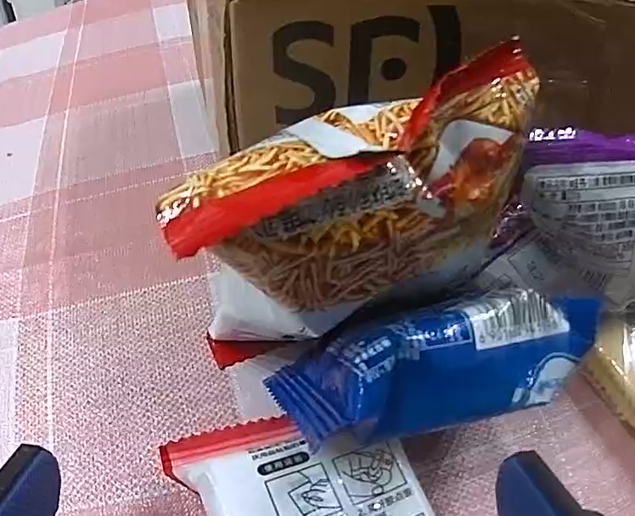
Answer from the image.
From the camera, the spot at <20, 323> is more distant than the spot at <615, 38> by 34 millimetres.
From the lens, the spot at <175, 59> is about 335 millimetres away.
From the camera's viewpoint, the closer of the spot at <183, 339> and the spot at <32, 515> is the spot at <32, 515>.
